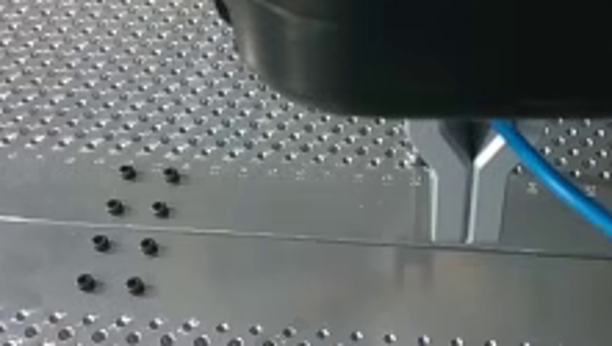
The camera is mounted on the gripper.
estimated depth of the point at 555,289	20 inches.
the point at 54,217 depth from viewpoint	23 inches.
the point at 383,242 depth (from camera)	21 inches.
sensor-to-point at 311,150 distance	24 inches.
